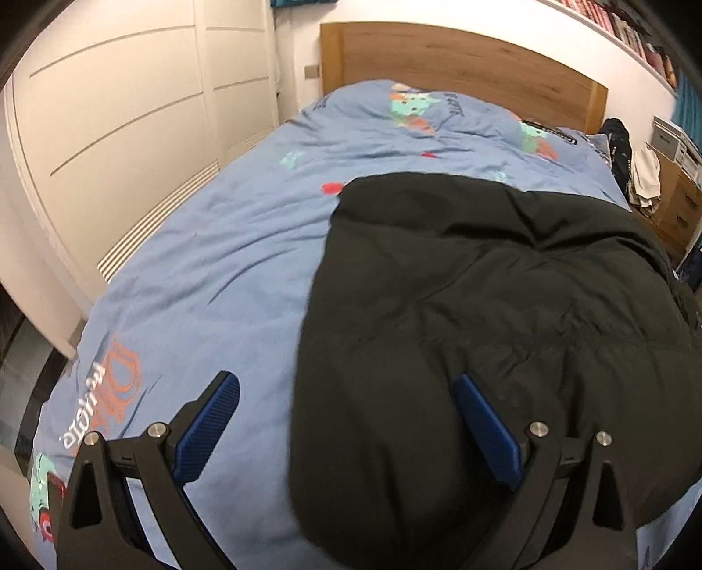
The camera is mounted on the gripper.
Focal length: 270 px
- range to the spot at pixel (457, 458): 8.7 cm
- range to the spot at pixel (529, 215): 18.6 cm
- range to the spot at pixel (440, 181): 21.4 cm
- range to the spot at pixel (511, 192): 19.5 cm
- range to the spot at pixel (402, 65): 94.4 cm
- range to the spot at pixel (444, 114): 80.6 cm
